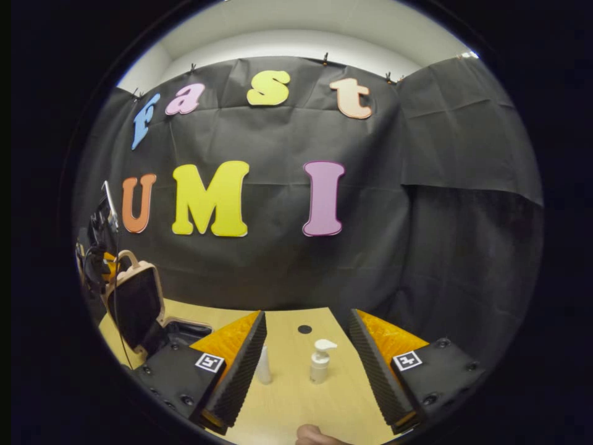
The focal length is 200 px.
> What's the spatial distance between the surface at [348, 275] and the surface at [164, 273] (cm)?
84.8 centimeters.
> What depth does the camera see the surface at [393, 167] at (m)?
0.867 meters.
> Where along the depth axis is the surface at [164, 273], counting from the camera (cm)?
75.1 centimeters.
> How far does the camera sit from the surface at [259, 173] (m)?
0.793 meters.
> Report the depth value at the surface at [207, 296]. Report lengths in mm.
787 millimeters.
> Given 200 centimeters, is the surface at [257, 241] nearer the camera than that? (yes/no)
Yes.
